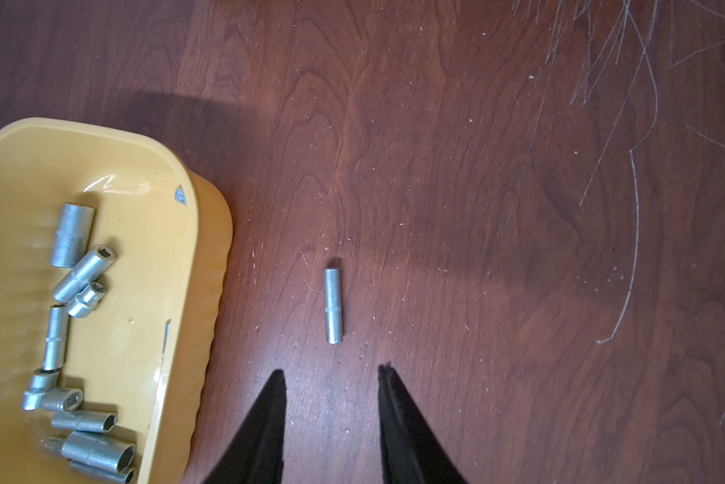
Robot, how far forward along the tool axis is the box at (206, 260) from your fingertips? 8.0cm
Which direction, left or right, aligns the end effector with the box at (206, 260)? left
